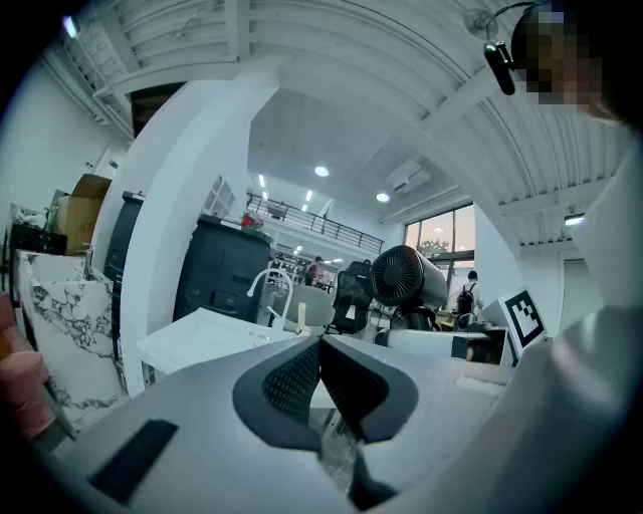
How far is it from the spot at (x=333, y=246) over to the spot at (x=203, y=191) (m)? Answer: Roughly 6.13 m.
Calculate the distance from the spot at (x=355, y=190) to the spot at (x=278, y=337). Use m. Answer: Roughly 6.62 m.
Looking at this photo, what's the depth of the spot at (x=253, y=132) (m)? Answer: Roughly 3.94 m.
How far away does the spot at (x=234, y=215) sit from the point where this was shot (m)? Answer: Roughly 3.01 m.
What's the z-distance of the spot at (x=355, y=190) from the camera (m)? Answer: Roughly 6.18 m.
